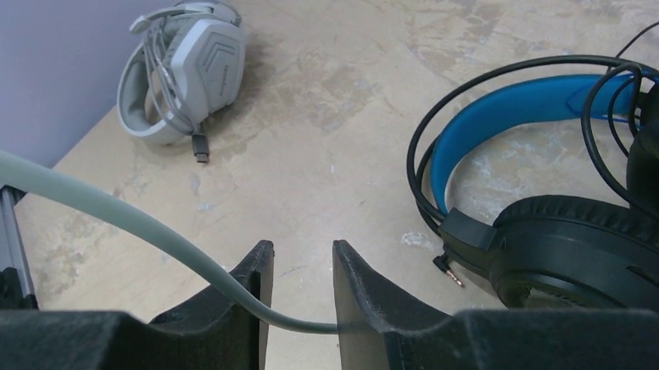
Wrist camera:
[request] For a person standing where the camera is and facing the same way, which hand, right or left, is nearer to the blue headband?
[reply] right
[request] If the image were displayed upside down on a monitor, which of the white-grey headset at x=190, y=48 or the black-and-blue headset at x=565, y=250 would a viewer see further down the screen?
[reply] the white-grey headset
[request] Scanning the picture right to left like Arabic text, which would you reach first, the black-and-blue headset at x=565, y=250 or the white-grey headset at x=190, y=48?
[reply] the black-and-blue headset
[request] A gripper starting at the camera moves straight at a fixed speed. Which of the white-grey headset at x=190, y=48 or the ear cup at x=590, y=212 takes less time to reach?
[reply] the ear cup
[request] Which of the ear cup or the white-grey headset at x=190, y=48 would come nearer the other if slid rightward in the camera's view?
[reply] the white-grey headset
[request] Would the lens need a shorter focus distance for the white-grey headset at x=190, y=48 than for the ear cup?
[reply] no
